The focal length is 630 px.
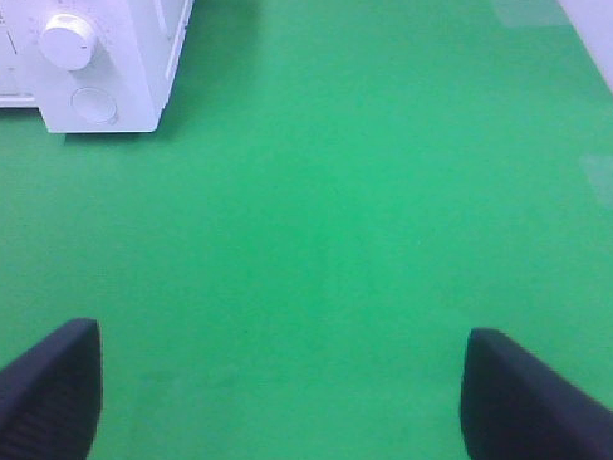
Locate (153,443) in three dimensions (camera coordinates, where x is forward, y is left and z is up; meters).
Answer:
(0.362, 0.087, -0.121)

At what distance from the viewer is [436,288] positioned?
42.8 centimetres

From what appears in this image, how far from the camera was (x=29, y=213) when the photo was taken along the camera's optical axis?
473 mm

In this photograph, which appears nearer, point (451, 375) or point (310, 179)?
point (451, 375)

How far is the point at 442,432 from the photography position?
36.5cm

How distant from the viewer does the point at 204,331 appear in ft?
1.336

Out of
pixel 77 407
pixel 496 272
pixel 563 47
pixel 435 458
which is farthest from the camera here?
pixel 563 47

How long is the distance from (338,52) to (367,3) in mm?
95

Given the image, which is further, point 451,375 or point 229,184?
point 229,184

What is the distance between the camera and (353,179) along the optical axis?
0.494 m

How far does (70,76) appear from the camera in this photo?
466 millimetres

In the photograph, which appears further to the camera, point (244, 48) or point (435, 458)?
point (244, 48)

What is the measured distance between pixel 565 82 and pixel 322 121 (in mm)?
226

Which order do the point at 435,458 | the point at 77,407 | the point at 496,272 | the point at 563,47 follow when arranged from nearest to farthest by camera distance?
the point at 77,407, the point at 435,458, the point at 496,272, the point at 563,47

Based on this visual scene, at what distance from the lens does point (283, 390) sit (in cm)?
38.1

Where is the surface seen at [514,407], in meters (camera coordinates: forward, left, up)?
(0.103, -0.033, -0.028)

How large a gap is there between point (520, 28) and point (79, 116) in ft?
1.411

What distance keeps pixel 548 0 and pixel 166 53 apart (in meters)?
0.405

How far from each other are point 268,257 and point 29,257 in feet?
0.561

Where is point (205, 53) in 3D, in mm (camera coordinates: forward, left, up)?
(605, 99, 173)

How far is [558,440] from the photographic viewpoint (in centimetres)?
9.1

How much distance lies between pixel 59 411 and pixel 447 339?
0.334 m

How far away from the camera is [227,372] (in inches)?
15.30
